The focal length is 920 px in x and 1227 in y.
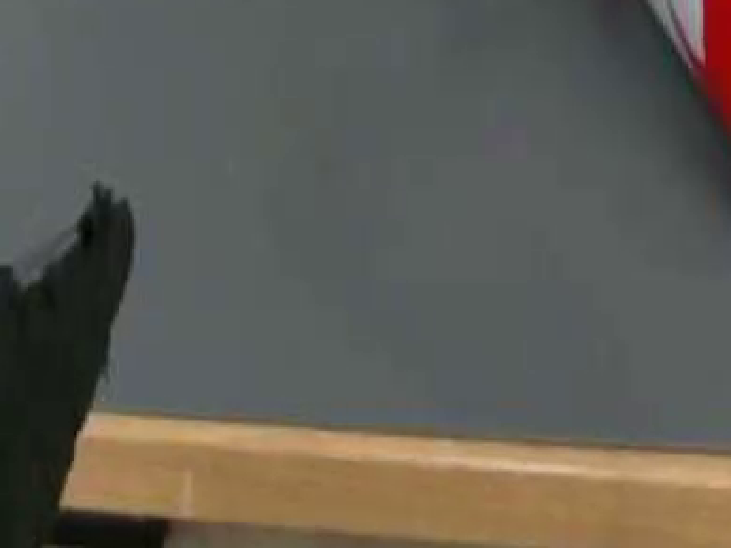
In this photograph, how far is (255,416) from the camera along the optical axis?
285 mm

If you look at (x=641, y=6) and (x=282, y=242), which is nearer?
(x=282, y=242)

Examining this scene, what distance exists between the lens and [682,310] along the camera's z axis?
0.311m

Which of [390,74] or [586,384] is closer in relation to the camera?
[586,384]

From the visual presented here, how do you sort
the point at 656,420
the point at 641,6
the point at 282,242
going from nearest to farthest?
the point at 656,420 < the point at 282,242 < the point at 641,6

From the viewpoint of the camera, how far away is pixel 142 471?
0.952ft

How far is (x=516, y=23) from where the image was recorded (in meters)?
0.468

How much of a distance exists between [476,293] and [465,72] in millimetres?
133

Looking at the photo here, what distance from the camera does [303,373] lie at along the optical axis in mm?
297

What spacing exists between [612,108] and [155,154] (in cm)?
19.7

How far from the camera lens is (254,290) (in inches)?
12.77

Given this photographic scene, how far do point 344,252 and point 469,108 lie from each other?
0.326ft

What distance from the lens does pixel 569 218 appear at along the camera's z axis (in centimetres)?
34.9

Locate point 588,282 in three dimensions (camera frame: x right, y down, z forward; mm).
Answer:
(80, 2, 324)

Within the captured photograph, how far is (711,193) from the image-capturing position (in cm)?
35.8

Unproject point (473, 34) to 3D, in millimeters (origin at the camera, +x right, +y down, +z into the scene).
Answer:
(55, -90, 458)

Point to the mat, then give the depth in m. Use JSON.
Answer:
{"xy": [191, 104], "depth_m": 0.411}

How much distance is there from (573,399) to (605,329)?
3.0 cm
